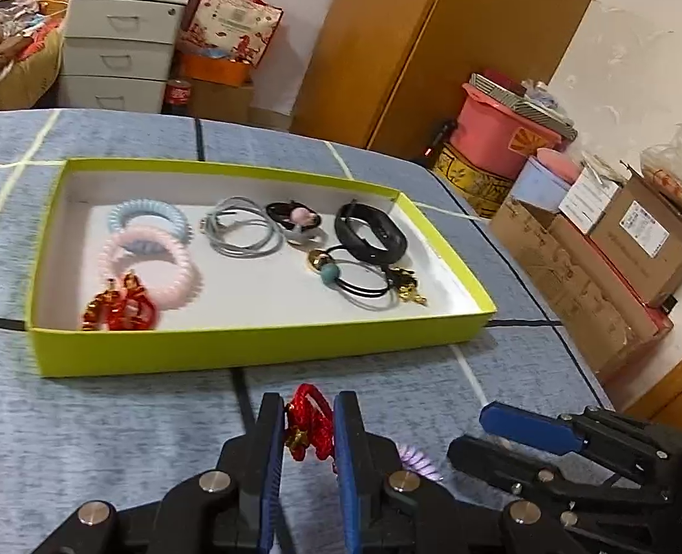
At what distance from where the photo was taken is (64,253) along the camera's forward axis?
18.9 cm

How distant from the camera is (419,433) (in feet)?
0.661

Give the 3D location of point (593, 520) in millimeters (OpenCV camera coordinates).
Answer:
(95, 86, 104)

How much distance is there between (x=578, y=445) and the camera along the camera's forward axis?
167 millimetres

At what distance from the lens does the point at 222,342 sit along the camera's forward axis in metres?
0.166

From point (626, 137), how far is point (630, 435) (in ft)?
3.689

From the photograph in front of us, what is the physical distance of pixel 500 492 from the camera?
189mm

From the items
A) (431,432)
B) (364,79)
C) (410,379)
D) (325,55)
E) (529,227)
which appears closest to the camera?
(431,432)

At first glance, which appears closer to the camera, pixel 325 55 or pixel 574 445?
pixel 574 445

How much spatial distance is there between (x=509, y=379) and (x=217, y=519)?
9.99 inches

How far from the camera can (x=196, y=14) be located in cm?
122.3

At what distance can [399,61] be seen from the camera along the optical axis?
3.315ft

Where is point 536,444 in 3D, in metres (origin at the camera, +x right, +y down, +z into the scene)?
(0.106, 0.086, 0.180)

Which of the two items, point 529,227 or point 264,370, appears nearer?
point 264,370

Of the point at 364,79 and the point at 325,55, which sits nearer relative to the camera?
the point at 364,79

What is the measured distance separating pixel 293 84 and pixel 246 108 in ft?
1.057

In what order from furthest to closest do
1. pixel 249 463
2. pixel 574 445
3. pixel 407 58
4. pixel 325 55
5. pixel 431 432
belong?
pixel 325 55 > pixel 407 58 > pixel 431 432 > pixel 574 445 > pixel 249 463

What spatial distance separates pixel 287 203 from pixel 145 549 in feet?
0.903

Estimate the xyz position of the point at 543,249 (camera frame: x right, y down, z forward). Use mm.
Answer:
(408, -59, 725)

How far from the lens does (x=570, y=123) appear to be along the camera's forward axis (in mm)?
1060

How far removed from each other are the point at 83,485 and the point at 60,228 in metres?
0.153

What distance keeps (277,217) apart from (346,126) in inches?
42.91

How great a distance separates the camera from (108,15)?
86.9cm
